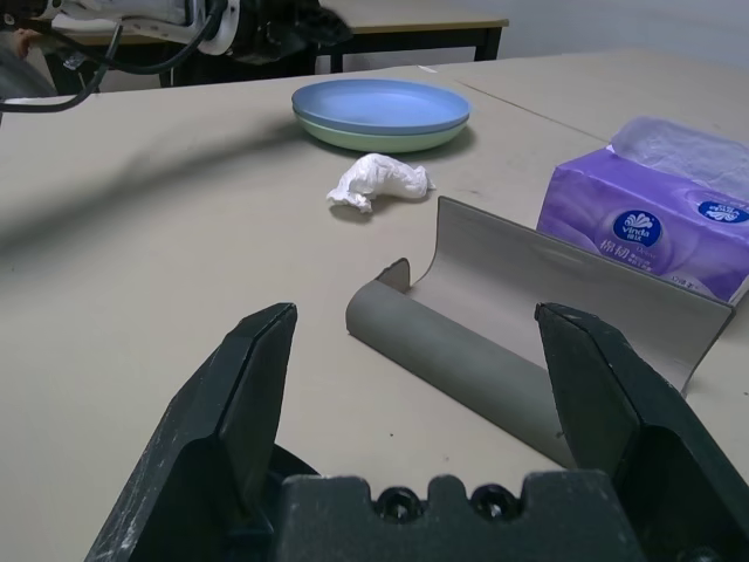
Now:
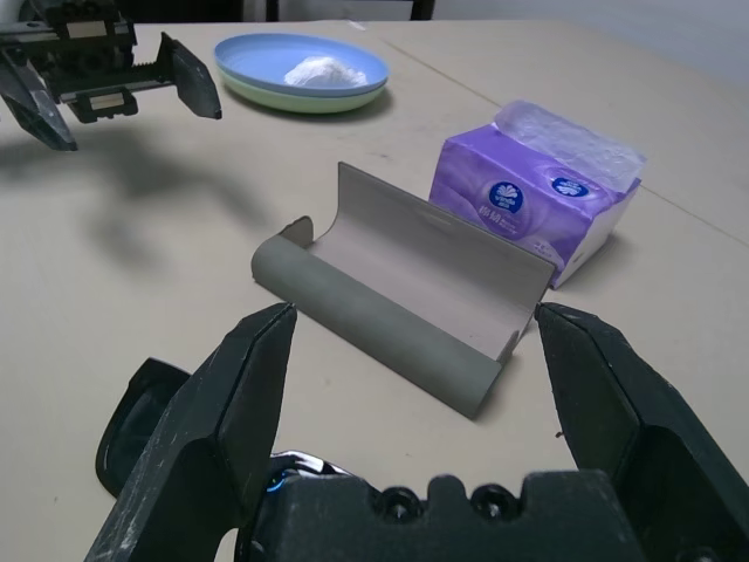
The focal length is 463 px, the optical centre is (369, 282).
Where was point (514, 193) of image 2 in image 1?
[648, 223]
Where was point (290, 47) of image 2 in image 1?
[365, 91]
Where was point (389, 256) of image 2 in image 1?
[500, 302]
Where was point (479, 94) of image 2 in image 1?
[565, 124]
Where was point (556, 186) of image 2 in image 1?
[705, 212]
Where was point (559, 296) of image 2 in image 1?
[717, 345]
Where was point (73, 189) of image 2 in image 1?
[159, 239]
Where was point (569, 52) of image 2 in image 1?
[654, 76]
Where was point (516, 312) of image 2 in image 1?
[673, 366]
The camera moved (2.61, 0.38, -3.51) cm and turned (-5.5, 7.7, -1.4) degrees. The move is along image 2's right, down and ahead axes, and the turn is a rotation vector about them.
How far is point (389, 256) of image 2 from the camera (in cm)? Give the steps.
Match in image 1: (500, 302)
Lens distortion: small
Corrected for the turn = (500, 302) rotated by (5.5, -7.7, 1.4) degrees = (435, 260)
Parallax in x = 435 - 389 = 46 px
Pixels from centre = 435 - 369 = 66 px
Depth = (focal length · move right - pixels from centre · move ahead) / parallax = (463 · 2.61 - 66 · (-3.51)) / 46 = (1208.43 - (-231.66)) / 46 = 1440.09 / 46 = 31.3 cm
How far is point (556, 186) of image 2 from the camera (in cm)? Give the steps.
Match in image 1: (705, 212)
Lens distortion: small
Corrected for the turn = (705, 212) rotated by (5.5, -7.7, 1.4) degrees = (625, 180)
Parallax in x = 625 - 556 = 69 px
Pixels from centre = 625 - 369 = 256 px
Depth = (focal length · move right - pixels from centre · move ahead) / parallax = (463 · 2.61 - 256 · (-3.51)) / 69 = (1208.43 - (-898.56)) / 69 = 2106.99 / 69 = 30.5 cm
